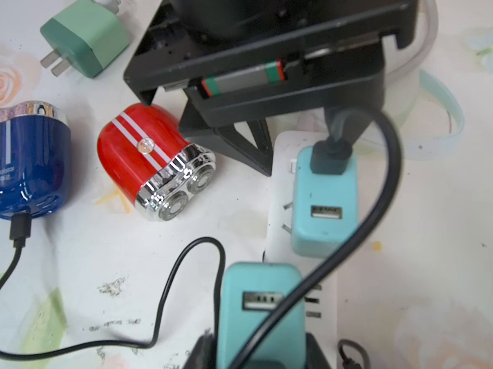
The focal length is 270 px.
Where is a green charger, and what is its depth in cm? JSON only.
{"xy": [86, 38], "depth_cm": 20.3}
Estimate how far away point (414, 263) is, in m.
0.176
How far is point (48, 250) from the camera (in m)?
0.178
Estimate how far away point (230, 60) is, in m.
0.091
